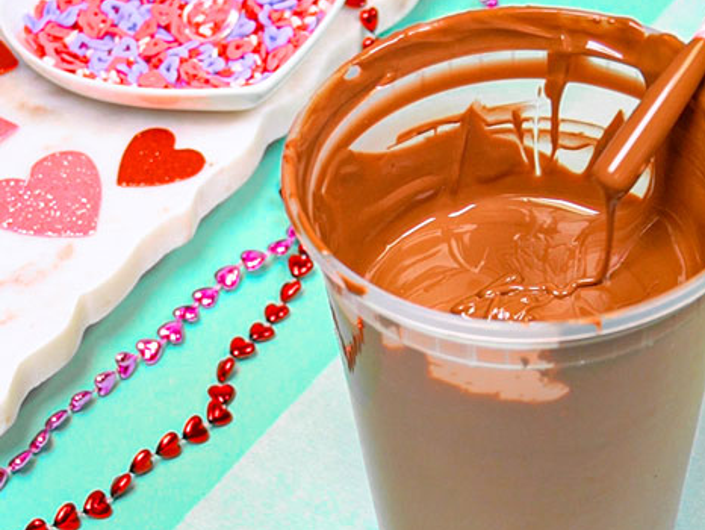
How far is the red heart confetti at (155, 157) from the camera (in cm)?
65.5
